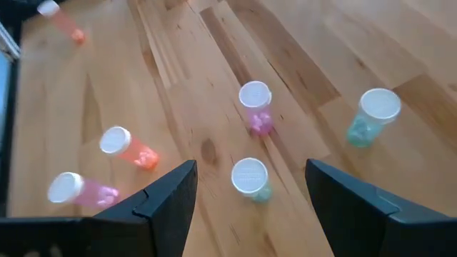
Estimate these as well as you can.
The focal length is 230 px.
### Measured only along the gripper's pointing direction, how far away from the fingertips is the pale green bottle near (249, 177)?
48 mm.

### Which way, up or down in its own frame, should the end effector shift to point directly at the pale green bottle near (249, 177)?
Down.

